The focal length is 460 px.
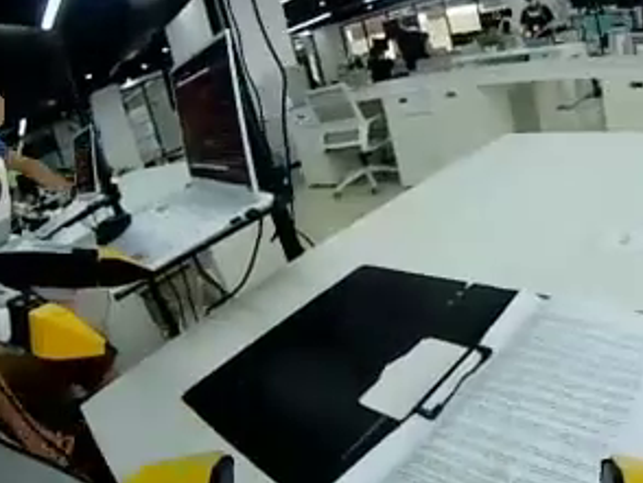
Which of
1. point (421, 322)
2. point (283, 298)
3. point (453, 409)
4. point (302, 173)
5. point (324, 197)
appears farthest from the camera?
point (302, 173)

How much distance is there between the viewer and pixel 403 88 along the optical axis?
2945mm

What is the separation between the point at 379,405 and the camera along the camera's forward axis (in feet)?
1.27

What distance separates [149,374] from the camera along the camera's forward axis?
1.881ft

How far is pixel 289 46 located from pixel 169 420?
481.3 cm

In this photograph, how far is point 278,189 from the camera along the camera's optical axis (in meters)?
0.79

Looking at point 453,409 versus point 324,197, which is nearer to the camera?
point 453,409

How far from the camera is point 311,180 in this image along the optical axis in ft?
12.62

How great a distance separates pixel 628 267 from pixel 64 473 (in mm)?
622

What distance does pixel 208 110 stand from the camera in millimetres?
703

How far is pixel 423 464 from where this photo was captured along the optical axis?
29.8 cm

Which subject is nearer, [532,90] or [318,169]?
[532,90]

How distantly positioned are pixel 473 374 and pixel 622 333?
0.14 m

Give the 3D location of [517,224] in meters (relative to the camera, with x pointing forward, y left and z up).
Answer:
(0.640, -0.287, 0.028)

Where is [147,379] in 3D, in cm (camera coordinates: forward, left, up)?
(56.4, 23.6, -17.5)

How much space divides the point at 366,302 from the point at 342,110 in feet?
9.84

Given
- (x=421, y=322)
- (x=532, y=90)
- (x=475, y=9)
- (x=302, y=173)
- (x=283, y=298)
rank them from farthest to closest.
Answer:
(x=475, y=9) > (x=302, y=173) > (x=532, y=90) > (x=283, y=298) > (x=421, y=322)

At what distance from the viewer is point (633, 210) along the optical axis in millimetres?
559

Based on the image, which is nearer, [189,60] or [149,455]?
[149,455]

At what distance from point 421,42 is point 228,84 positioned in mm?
4815

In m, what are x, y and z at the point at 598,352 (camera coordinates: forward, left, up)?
(0.332, -0.231, -0.094)

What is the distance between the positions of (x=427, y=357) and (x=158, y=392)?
328 mm

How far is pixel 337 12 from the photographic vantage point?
17.416 feet
